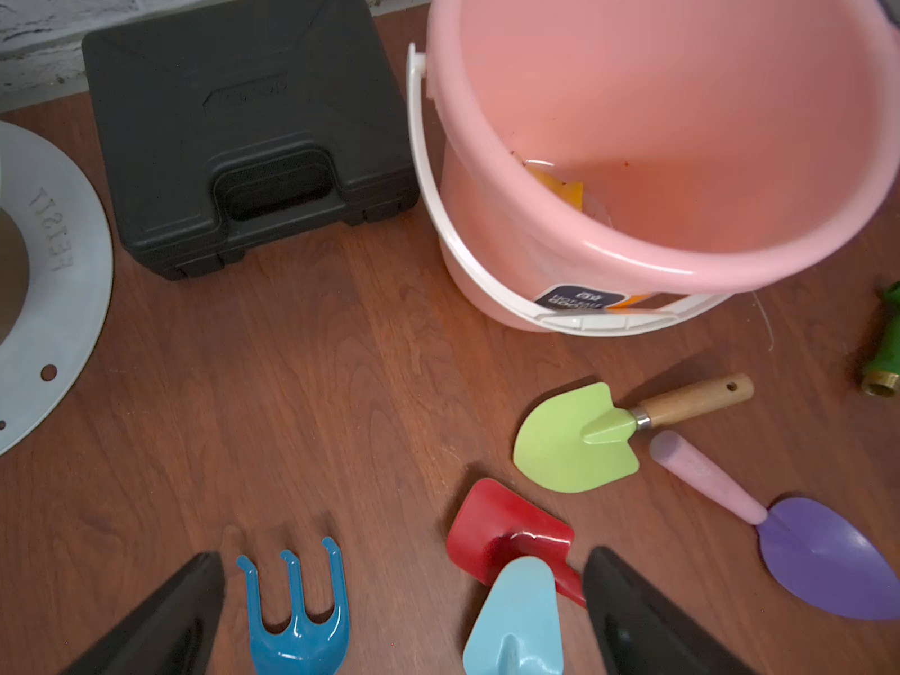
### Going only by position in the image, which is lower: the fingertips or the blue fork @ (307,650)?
the blue fork @ (307,650)

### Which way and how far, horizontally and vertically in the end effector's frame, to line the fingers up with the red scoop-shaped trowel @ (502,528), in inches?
2.9 inches right, then 6.5 inches down

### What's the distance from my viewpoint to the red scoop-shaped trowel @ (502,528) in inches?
11.7 inches

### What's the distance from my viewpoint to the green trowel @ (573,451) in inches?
12.4 inches

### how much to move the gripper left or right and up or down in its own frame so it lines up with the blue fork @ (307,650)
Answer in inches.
2.9 inches left, then 8.8 inches down

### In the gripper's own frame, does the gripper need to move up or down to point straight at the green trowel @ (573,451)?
down

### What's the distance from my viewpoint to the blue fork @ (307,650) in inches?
10.9 inches

